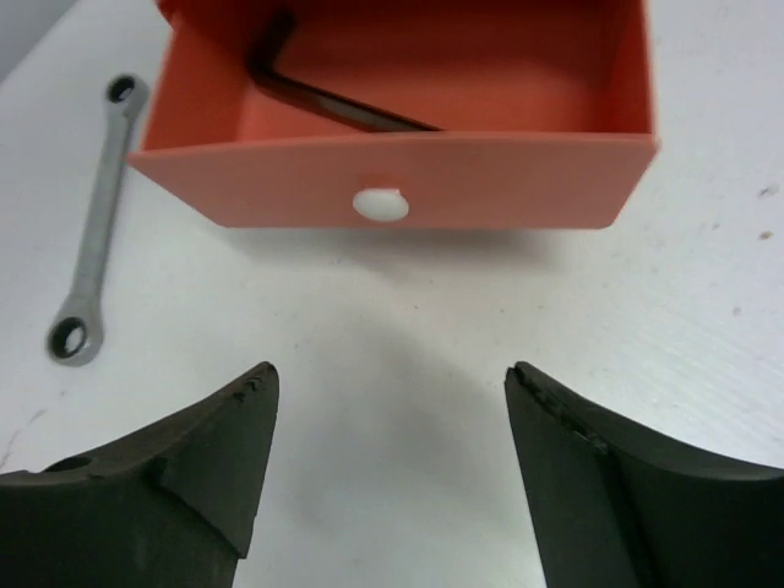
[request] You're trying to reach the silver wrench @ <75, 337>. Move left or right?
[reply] Left, no doubt.
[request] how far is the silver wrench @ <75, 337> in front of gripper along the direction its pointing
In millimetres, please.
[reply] Close to 114 mm.
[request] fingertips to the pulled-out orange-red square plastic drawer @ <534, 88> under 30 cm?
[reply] Yes.
